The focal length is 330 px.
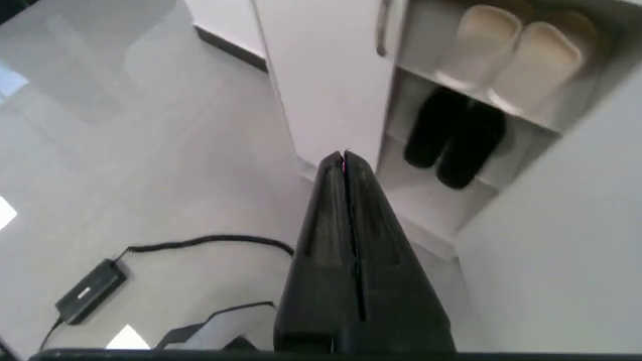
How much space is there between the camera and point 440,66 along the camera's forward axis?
54.2cm

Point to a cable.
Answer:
(180, 244)

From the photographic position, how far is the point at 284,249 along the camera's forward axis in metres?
1.044

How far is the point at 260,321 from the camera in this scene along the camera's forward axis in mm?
805

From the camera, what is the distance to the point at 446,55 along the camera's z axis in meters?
0.541

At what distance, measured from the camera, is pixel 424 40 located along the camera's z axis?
55.8cm
